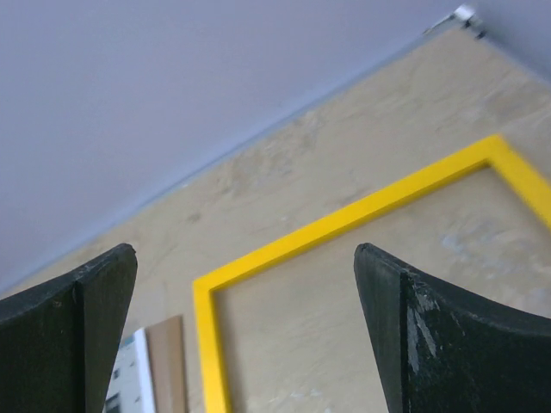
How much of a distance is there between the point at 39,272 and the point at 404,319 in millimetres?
667

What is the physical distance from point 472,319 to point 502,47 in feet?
1.521

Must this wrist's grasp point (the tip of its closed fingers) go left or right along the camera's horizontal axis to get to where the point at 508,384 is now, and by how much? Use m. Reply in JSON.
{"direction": "right", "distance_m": 0.052}

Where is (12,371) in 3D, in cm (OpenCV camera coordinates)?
(-5.1, 3.2, 6.7)

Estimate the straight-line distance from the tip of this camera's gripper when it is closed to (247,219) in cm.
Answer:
30.1

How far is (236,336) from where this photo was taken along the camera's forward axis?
373 mm

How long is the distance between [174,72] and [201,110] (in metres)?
0.062

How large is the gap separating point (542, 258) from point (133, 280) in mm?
303

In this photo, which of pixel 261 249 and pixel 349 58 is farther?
pixel 349 58

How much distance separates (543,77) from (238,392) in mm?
421

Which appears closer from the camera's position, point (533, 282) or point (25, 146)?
point (533, 282)

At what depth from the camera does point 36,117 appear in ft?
1.432

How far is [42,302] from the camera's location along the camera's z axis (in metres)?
0.082

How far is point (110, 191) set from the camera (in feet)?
1.784

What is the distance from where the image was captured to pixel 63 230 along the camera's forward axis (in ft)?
1.890

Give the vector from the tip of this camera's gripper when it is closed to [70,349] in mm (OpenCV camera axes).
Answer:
(-40, 19, -59)

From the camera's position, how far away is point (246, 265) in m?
0.405

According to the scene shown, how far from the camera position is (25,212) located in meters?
0.535

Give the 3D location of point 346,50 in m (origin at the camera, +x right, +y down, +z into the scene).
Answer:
(0.088, -0.196, 0.478)

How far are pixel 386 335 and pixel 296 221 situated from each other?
29.9 centimetres

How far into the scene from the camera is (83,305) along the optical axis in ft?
0.318

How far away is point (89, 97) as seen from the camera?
436mm

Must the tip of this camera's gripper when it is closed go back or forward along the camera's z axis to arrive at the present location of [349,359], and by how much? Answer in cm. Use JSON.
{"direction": "forward", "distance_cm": 16.8}

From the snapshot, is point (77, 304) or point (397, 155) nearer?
point (77, 304)

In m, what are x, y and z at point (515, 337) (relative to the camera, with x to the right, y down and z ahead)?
(0.039, 0.022, 0.063)

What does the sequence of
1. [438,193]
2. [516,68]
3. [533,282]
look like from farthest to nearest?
[516,68] > [438,193] > [533,282]

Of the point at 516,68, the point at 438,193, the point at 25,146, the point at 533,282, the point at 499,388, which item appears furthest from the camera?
the point at 25,146
